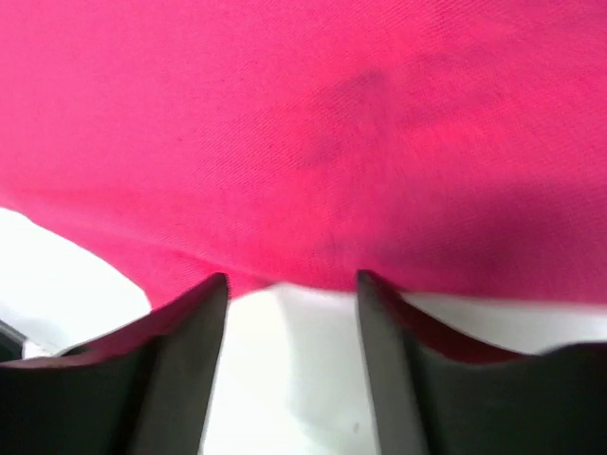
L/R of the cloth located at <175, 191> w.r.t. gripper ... left
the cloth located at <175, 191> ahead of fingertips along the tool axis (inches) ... 2.3
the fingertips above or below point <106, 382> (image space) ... above
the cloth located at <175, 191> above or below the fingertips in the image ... above
